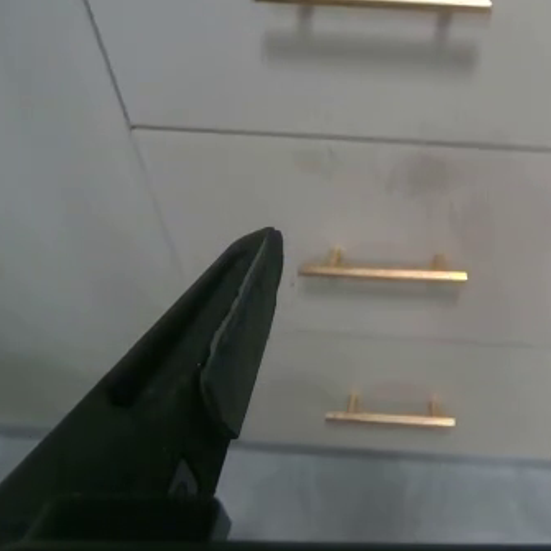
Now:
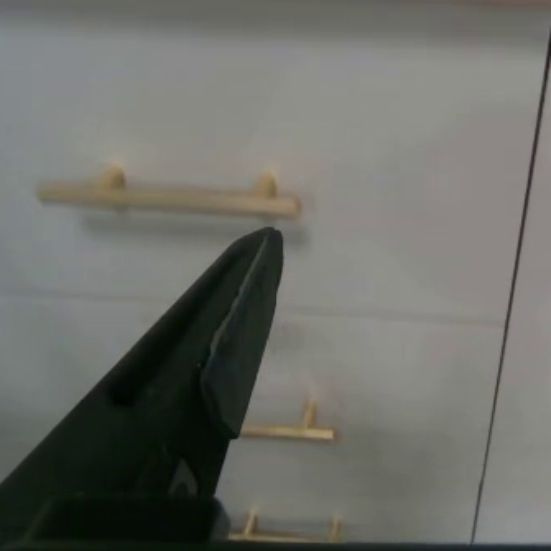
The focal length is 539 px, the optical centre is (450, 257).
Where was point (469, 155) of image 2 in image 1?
out of view
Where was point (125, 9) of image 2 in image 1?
out of view
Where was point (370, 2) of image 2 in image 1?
out of view
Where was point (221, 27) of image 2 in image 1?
out of view
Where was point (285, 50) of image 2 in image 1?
out of view
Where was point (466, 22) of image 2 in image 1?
out of view
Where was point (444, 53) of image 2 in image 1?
out of view
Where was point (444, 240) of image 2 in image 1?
out of view
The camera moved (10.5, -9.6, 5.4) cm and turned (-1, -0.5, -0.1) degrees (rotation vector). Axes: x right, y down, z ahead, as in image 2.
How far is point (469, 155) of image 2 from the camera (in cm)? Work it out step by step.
Match in image 1: out of view, so can't triangulate
Depth: about 28.5 cm
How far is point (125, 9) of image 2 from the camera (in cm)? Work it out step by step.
Match in image 1: out of view, so can't triangulate
Depth: about 23.7 cm
